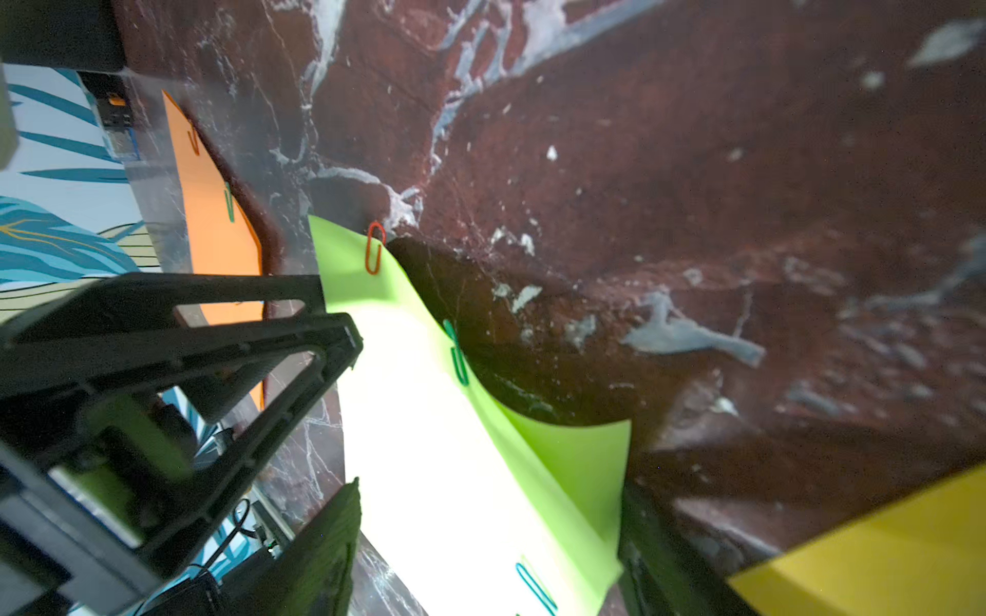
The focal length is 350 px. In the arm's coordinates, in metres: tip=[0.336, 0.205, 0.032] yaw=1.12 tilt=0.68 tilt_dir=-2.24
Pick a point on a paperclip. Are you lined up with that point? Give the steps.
Paperclip: pixel (447, 324)
Spot straight below the gripper: (526, 455)
Offset right in the picture ≈ -0.035 m
Offset up in the picture ≈ 0.033 m
Picture right, in the arm's axes = (cos(yaw), sin(yaw)) = (cos(1.12), sin(1.12)) = (0.436, 0.900)
Picture up, in the arm's axes = (-sin(yaw), cos(yaw)) = (-0.900, 0.436)
Move = offset right × picture right + offset up × picture up = -0.035 × (0.436, 0.900) + 0.033 × (-0.900, 0.436) = (-0.045, -0.017) m
New position = tip + move = (0.336, 0.205) + (-0.045, -0.017) = (0.291, 0.188) m
Distance to move = √((-0.045)² + (-0.017)²) = 0.048 m
Lined up (within 0.02 m)? 0.048 ≥ 0.02, so no
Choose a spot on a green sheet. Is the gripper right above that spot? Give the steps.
Green sheet: pixel (491, 491)
Spot straight below the gripper: (526, 455)
Offset right in the picture ≈ -0.014 m
Offset up in the picture ≈ -0.024 m
Picture right, in the arm's axes = (cos(yaw), sin(yaw)) = (cos(1.12), sin(1.12)) = (0.436, 0.900)
Picture up, in the arm's axes = (-sin(yaw), cos(yaw)) = (-0.900, 0.436)
Move = offset right × picture right + offset up × picture up = -0.014 × (0.436, 0.900) + (-0.024) × (-0.900, 0.436) = (0.015, -0.023) m
New position = tip + move = (0.336, 0.205) + (0.015, -0.023) = (0.351, 0.182) m
Distance to move = √(0.015² + (-0.023)²) = 0.027 m
Lined up (within 0.02 m)? 0.027 ≥ 0.02, so no
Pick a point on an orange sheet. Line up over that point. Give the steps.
Orange sheet: pixel (224, 242)
Spot straight below the gripper: (526, 455)
Offset right in the picture ≈ -0.261 m
Offset up in the picture ≈ 0.035 m
Picture right, in the arm's axes = (cos(yaw), sin(yaw)) = (cos(1.12), sin(1.12)) = (0.436, 0.900)
Picture up, in the arm's axes = (-sin(yaw), cos(yaw)) = (-0.900, 0.436)
Move = offset right × picture right + offset up × picture up = -0.261 × (0.436, 0.900) + 0.035 × (-0.900, 0.436) = (-0.145, -0.220) m
New position = tip + move = (0.336, 0.205) + (-0.145, -0.220) = (0.191, -0.015) m
Distance to move = √((-0.145)² + (-0.220)²) = 0.263 m
Lined up before moving (within 0.02 m)? 0.263 ≥ 0.02, so no
